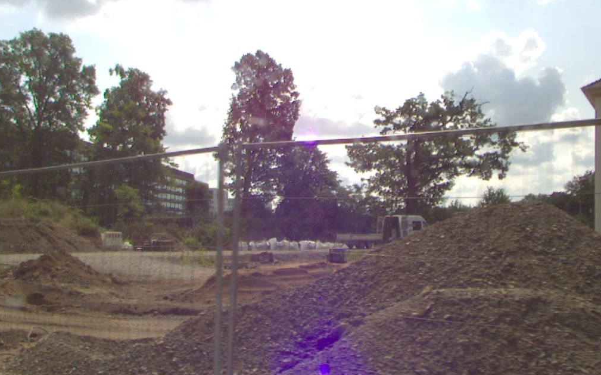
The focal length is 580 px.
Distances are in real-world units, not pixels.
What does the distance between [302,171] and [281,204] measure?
4.69m

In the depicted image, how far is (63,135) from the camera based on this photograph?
7225 cm

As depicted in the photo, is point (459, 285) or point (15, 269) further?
point (15, 269)

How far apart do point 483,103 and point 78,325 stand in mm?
59271

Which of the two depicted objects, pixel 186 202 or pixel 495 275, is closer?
pixel 495 275

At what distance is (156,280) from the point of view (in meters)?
22.9

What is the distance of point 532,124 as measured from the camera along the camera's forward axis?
8.88 feet

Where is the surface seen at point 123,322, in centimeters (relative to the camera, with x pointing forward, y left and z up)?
(1157, 351, -259)

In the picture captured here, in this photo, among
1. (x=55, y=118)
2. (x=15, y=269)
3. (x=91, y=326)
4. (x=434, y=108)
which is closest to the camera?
(x=91, y=326)

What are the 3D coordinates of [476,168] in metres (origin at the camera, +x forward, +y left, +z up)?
(65.99, -19.92, 2.10)

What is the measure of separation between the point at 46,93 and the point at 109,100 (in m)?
7.65

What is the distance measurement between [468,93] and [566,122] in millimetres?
64014

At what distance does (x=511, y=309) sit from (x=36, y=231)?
33400 millimetres

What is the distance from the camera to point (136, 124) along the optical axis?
69.9 meters

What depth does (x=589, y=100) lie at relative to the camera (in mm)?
35789

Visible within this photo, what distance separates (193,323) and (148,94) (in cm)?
6786

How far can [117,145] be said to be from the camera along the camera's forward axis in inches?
2807

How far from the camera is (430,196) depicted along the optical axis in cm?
6720

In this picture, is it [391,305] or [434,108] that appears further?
[434,108]

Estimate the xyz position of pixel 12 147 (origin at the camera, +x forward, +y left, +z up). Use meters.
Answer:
(72.26, 35.16, 4.67)

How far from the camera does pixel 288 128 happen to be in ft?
228

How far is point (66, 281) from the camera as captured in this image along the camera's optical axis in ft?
57.0

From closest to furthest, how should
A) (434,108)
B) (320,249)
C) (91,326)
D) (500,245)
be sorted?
(500,245), (91,326), (320,249), (434,108)
